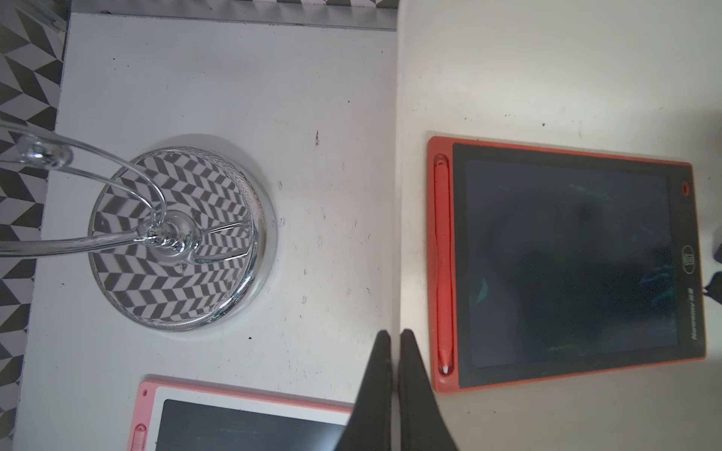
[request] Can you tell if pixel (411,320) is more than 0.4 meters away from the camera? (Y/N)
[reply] N.
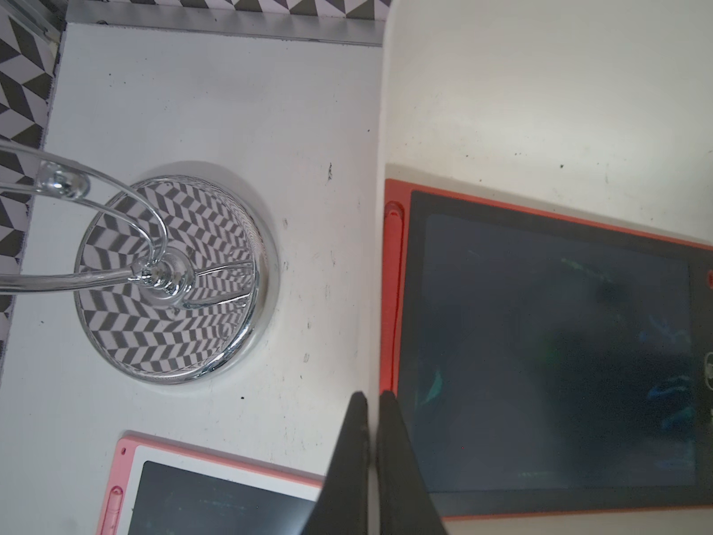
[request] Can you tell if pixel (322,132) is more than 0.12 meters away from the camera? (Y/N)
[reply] Y.
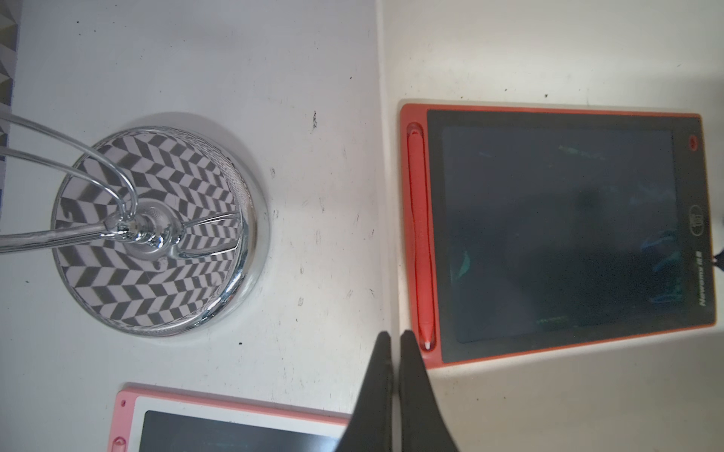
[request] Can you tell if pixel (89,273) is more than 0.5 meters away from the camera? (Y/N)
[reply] N.
